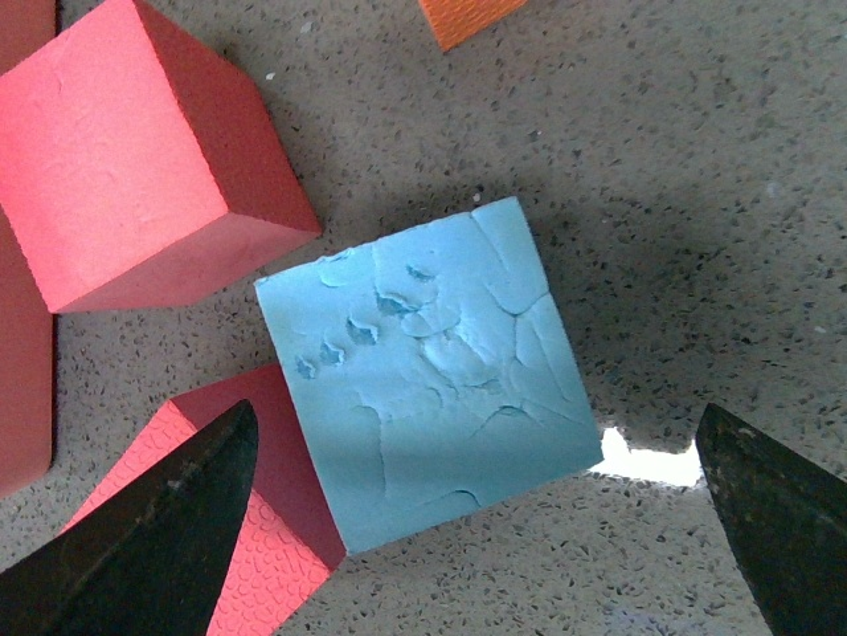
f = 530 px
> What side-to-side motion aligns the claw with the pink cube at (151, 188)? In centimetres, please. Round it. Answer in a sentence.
It comes to 7 cm to the left.
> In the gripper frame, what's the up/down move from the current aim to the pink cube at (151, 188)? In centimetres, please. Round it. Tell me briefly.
Just 4 cm up.
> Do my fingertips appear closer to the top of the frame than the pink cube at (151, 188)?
No.
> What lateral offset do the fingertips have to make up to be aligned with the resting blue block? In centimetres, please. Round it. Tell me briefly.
Close to 1 cm to the left.
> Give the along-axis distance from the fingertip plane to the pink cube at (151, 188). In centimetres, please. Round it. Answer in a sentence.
I'd say 4 cm.
